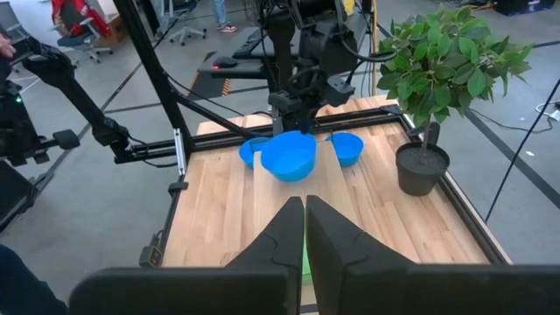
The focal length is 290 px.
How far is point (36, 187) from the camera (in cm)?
229.9
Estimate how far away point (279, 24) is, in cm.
69.4
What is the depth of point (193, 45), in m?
4.16
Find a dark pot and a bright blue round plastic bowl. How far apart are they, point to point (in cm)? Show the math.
Dark pot: pixel (418, 176), depth: about 65.8 cm
Bright blue round plastic bowl: pixel (289, 153), depth: about 63.5 cm
Difference across the image: about 30.7 cm
Depth difference = 65.8 - 63.5 = 2.3 cm
Distance = sqrt(difference across the image^2 + depth difference^2) = sqrt(30.7^2 + 2.3^2) = 30.8 cm
